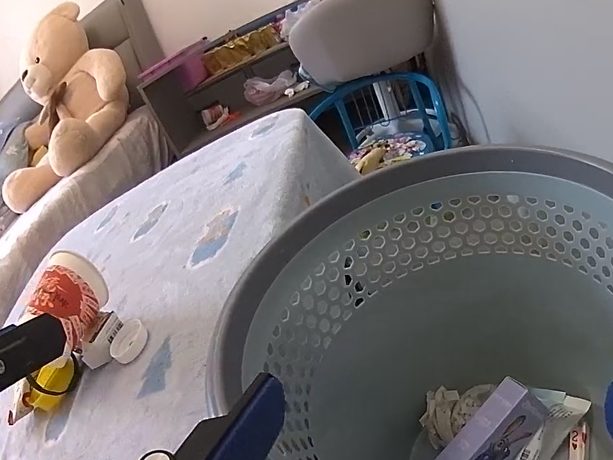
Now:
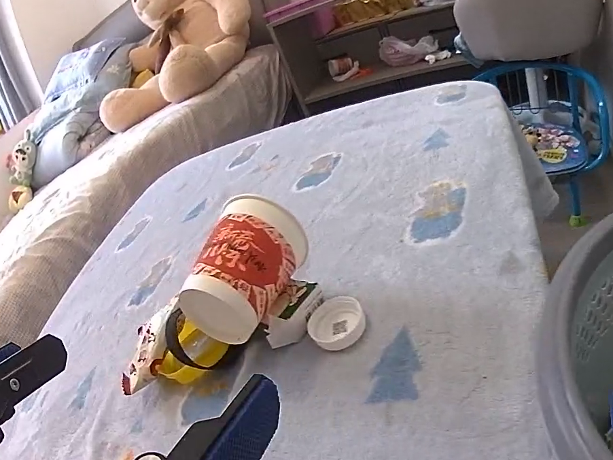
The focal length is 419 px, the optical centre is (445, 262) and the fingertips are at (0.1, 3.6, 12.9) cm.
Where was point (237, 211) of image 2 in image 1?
[52, 264]
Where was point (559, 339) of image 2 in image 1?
[218, 340]
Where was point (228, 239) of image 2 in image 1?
[43, 286]
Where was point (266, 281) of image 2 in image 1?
[70, 313]
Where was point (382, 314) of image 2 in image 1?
[158, 328]
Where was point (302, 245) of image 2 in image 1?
[99, 283]
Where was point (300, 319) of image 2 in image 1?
[102, 342]
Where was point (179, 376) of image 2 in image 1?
[41, 403]
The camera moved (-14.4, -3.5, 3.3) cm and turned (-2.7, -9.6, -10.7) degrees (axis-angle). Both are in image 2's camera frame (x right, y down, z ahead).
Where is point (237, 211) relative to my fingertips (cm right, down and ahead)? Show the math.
Match in image 1: (52, 264)
Lens distortion: too large to triangulate
Depth by eye: about 24.8 cm
Right of the camera: about -13.6 cm
Down from the camera: about -3.3 cm
Offset = (right, down, depth) - fingertips = (-13.6, -3.3, 24.8) - (0.1, 3.6, 12.9) = (-13.7, -6.9, 11.9) cm
Would the fingertips close on that exact spot? no
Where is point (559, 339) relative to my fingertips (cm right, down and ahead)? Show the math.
Match in image 1: (218, 340)
Lens distortion: too large to triangulate
Depth by eye: about 19.2 cm
Right of the camera: about 5.4 cm
Down from the camera: about 3.7 cm
Offset = (right, down, depth) - fingertips = (5.4, 3.7, 19.2) - (0.1, 3.6, 12.9) = (5.3, 0.1, 6.3) cm
Would the fingertips close on that exact spot? no
